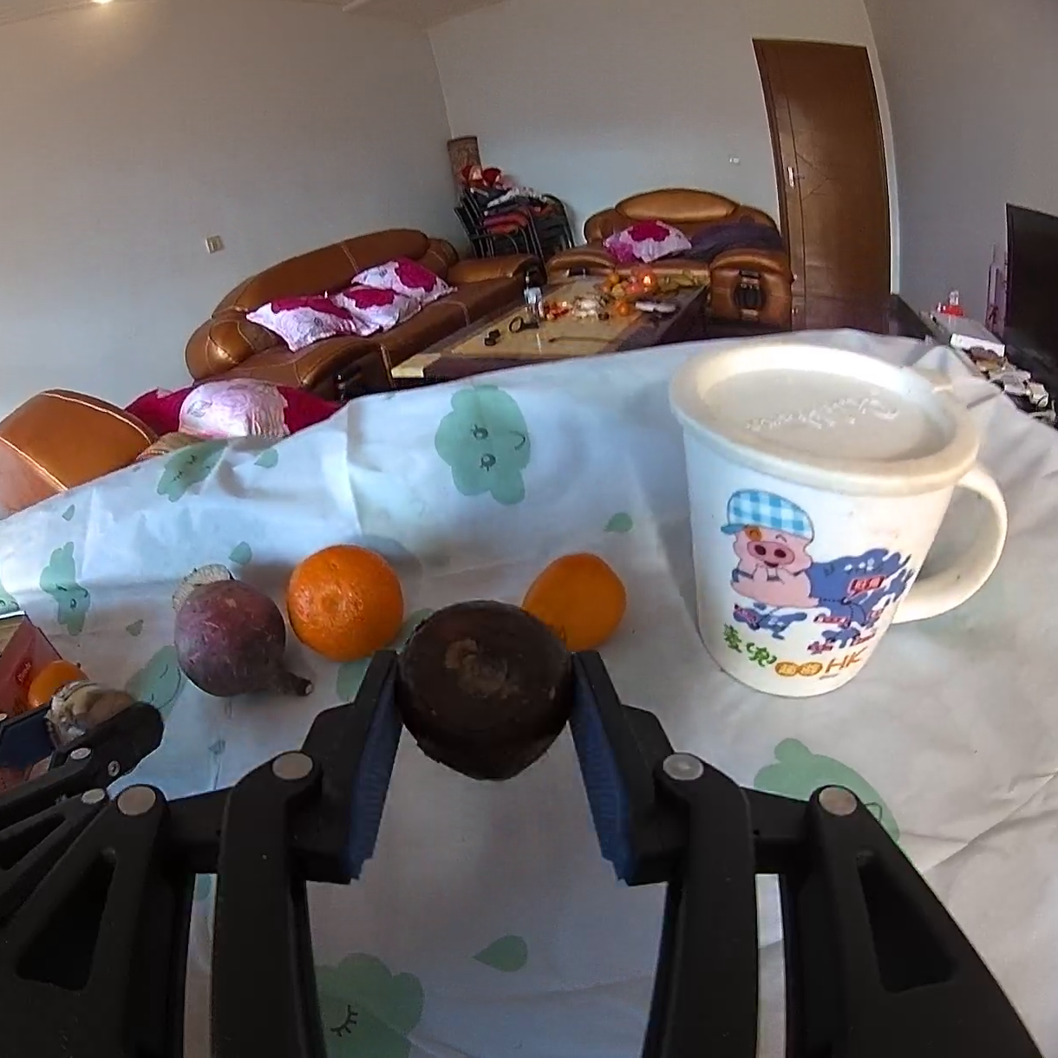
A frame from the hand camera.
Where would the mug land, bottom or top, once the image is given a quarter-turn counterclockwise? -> Top.
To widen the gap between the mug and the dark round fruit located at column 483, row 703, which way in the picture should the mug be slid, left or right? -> Right.
